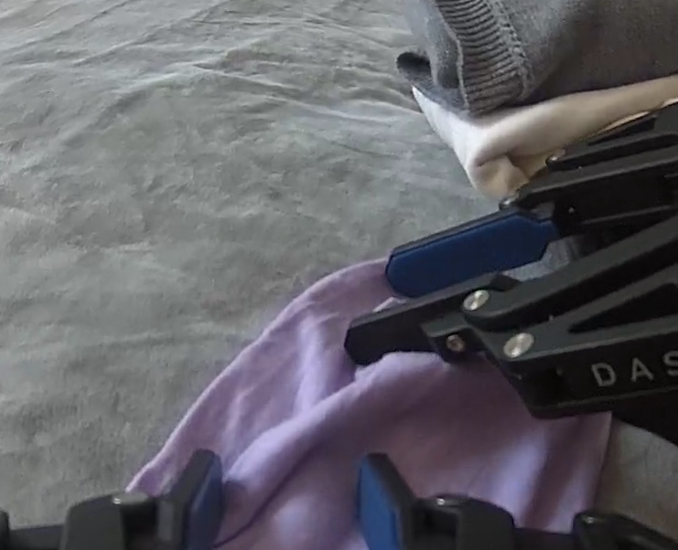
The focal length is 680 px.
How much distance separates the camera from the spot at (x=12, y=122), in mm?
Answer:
289mm
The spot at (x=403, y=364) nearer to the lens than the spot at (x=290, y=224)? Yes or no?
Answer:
yes
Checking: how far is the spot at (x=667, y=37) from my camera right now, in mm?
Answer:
232mm
